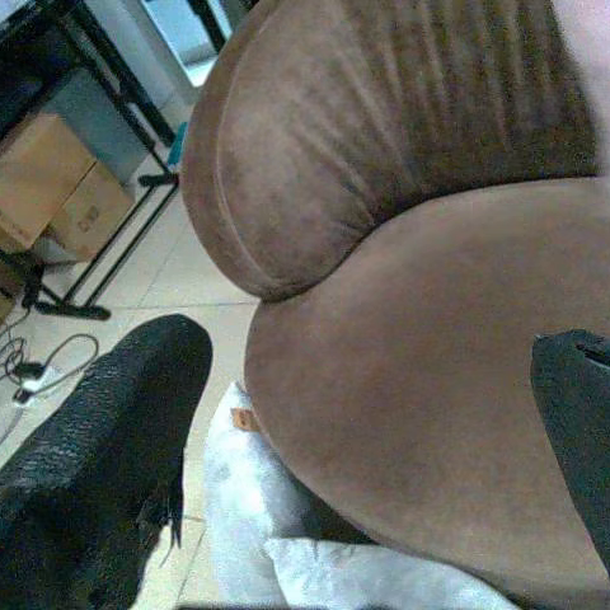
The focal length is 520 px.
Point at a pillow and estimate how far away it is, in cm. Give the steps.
Position in the image: (329, 575)
Edge pixels: (276, 571), (488, 586)
Size in the image = sqrt((488 - 276)^2 + (586 - 571)^2) = 213 px
Actual size ≈ 21.9 cm
Depth = focal length * actual size / size in the image = 520 * 21.9 / 213 = 53.5 cm
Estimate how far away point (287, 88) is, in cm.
67.4
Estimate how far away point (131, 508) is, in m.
0.070
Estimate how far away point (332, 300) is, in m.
0.721
